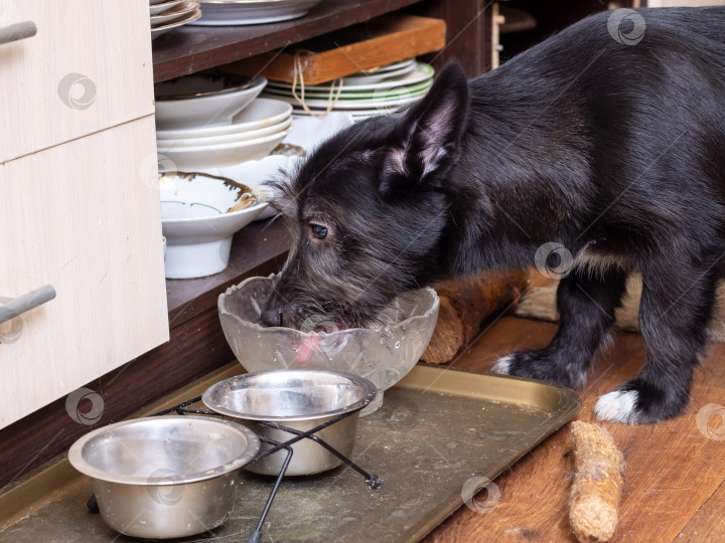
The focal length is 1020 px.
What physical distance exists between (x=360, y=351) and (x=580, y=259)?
1.70 feet

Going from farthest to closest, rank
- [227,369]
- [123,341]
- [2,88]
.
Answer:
[227,369]
[123,341]
[2,88]

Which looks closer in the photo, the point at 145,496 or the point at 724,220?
the point at 145,496

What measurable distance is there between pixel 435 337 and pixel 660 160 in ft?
2.35

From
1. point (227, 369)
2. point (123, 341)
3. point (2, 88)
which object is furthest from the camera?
point (227, 369)

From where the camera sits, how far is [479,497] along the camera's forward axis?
1846 millimetres

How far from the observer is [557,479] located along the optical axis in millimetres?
1923

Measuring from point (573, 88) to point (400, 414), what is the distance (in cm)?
75

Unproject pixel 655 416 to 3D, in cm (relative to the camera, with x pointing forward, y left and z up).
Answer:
(217, -62, -31)

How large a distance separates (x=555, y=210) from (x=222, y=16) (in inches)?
36.5

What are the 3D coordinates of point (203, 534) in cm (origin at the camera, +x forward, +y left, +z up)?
(163, 25, -42)

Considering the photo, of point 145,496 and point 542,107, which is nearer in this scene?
point 145,496

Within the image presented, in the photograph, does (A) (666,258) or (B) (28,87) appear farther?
(A) (666,258)

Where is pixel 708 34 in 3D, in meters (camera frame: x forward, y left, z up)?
(2.12, -0.72, 0.49)

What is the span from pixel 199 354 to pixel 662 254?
100 cm

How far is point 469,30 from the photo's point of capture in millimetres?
3033

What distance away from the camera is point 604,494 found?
1718 millimetres

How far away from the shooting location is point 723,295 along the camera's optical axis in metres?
2.76

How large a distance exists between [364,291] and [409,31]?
1.08m

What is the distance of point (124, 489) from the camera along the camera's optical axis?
152 centimetres

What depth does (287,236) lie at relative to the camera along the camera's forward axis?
8.39 ft

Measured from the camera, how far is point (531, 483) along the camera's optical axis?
6.28 feet

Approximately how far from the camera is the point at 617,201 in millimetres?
2011
